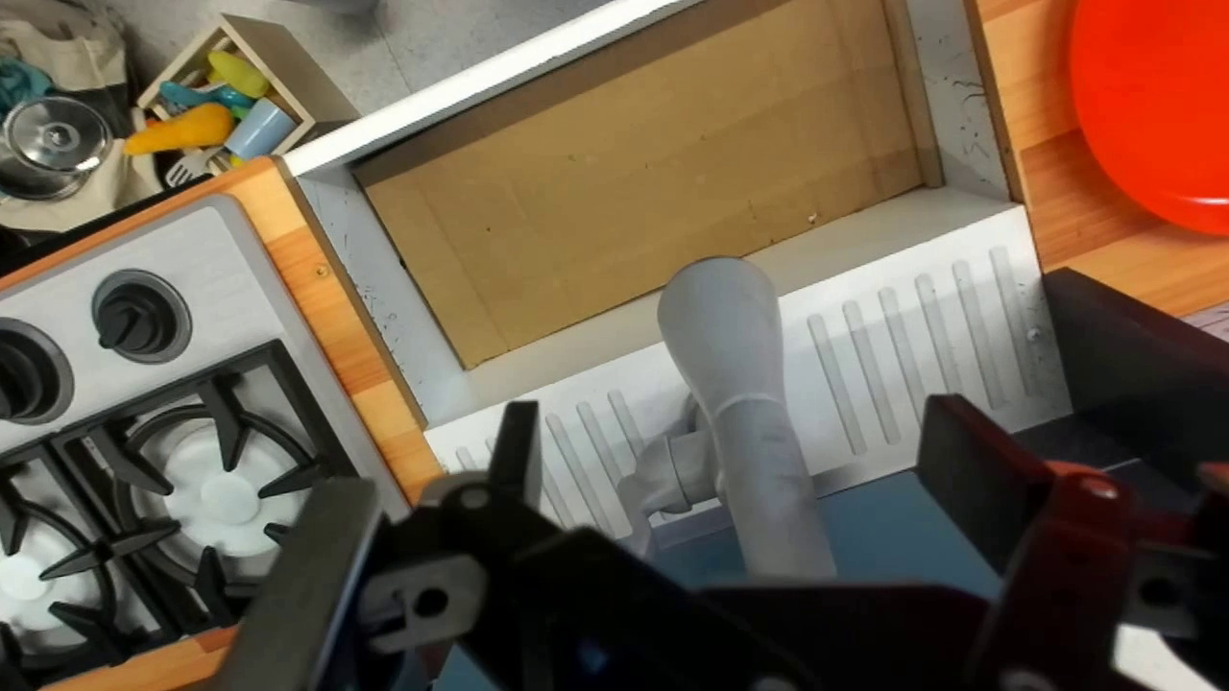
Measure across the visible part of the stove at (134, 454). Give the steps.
True size ≈ 21.8 cm
Opposite edges: (45, 272), (219, 626)
Size in the image = sqrt((219 - 45)^2 + (626 - 272)^2) = 394 px
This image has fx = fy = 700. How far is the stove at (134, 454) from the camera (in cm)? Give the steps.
Distance = focal length * true size / size in the image = 700 * 21.8 / 394 = 38.7 cm
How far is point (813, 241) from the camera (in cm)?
41.1
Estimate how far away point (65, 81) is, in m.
0.763
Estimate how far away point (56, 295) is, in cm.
35.6
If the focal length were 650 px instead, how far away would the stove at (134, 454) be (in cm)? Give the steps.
Distance = focal length * true size / size in the image = 650 * 21.8 / 394 = 36.0 cm
